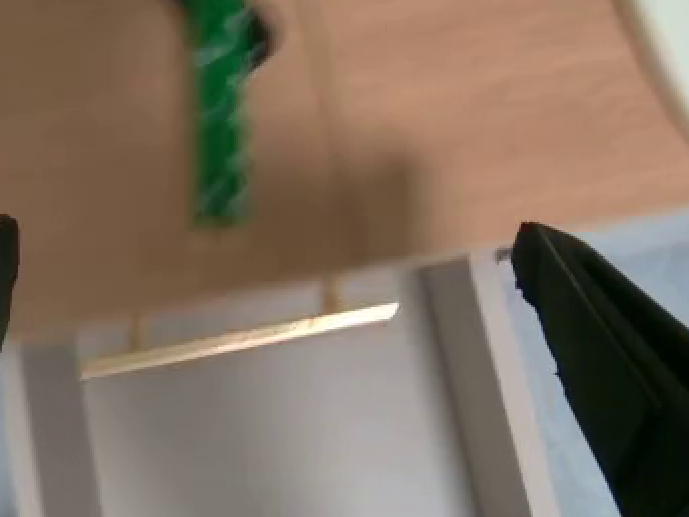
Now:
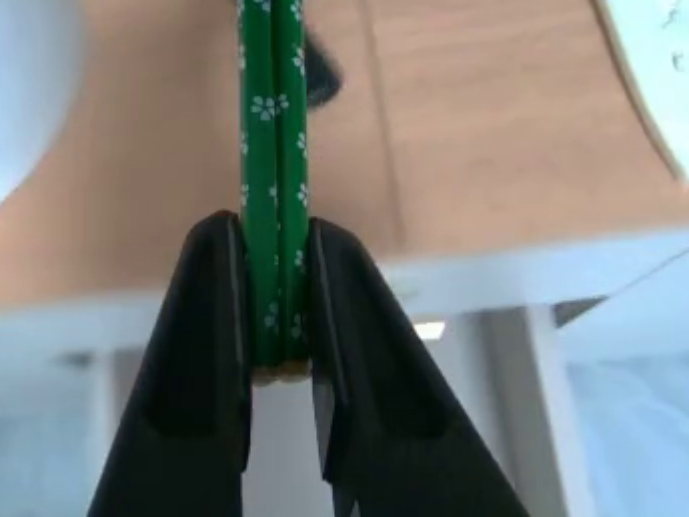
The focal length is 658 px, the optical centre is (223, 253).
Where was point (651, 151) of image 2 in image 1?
[665, 116]
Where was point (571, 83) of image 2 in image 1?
[562, 28]
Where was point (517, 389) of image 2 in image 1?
[463, 340]
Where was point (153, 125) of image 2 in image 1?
[19, 107]
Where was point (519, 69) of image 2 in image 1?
[496, 11]
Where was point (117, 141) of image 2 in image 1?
out of view
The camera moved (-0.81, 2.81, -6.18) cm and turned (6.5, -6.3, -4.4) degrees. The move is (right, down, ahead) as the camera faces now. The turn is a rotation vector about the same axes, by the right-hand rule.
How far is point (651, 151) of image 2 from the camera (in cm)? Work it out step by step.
In image 1: (665, 116)
Lens distortion: small
Without the rotation = (665, 116) rotated by (-6.5, 6.3, 4.4) degrees = (778, 223)
Disparity in x = 778 − 651 = 127 px
Pixels from centre = 778 − 223 = 555 px
Depth = (focal length × move right − pixels from centre × move ahead) / disparity = (658 × (-0.81) − 555 × (-6.18)) / 127 = (-532.98 − (-3429.9)) / 127 = 2896.92 / 127 = 22.8 cm
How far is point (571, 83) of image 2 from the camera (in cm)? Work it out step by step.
In image 1: (562, 28)
Lens distortion: small
Without the rotation = (562, 28) rotated by (-6.5, 6.3, 4.4) degrees = (662, 127)
Disparity in x = 662 − 571 = 91 px
Pixels from centre = 662 − 223 = 439 px
Depth = (focal length × move right − pixels from centre × move ahead) / disparity = (658 × (-0.81) − 439 × (-6.18)) / 91 = (-532.98 − (-2713.02)) / 91 = 2180.04 / 91 = 24.0 cm
